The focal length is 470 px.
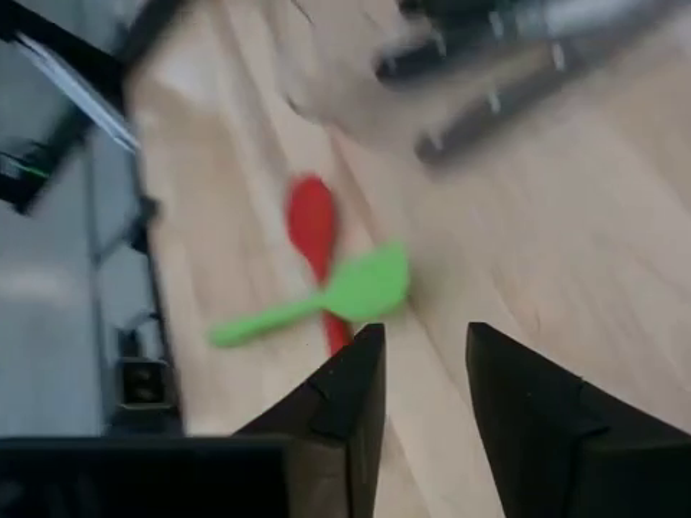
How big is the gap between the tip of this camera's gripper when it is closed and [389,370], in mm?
184

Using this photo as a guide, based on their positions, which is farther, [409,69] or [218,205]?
[218,205]

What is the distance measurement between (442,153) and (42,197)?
0.67m

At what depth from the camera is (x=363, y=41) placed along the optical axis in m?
0.37

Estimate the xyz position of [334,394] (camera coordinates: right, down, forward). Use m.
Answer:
(-0.002, 0.020, 0.069)

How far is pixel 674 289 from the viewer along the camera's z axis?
0.654ft

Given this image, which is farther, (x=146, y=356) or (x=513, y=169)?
(x=146, y=356)

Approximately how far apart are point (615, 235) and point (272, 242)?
0.25 m

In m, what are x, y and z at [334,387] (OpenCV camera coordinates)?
(-0.002, 0.020, 0.072)

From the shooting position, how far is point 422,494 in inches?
9.94

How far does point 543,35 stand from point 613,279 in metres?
0.15

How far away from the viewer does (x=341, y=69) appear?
1.232 ft

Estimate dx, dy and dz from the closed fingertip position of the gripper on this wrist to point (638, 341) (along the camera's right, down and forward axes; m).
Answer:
(0.117, 0.019, 0.096)

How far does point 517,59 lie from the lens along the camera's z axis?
0.911ft

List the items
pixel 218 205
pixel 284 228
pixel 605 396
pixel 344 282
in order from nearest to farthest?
pixel 605 396, pixel 344 282, pixel 284 228, pixel 218 205

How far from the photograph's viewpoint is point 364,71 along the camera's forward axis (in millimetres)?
359

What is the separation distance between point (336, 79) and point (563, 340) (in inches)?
10.54

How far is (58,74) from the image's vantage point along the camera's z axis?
0.56 meters

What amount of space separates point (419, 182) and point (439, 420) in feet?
0.49

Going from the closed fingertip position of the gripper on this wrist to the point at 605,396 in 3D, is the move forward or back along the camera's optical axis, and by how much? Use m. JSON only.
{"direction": "back", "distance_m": 0.042}

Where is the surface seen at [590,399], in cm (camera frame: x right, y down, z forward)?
(3.6, 2.0, 6.5)

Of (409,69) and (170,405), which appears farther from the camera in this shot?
(170,405)

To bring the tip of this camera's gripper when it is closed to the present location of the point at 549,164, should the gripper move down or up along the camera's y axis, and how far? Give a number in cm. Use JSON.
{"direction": "up", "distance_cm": 7.2}

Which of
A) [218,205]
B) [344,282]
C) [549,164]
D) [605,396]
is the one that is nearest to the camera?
[605,396]

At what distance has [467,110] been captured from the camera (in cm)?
29.1

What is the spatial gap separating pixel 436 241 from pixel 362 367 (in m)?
0.21

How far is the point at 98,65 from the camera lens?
1.947 ft
